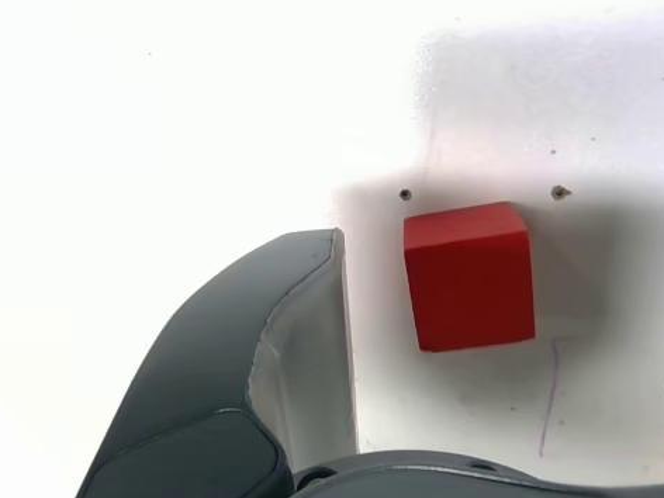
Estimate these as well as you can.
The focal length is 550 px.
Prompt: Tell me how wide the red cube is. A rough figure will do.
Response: 40 millimeters.

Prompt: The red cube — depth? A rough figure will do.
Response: 181 millimeters.

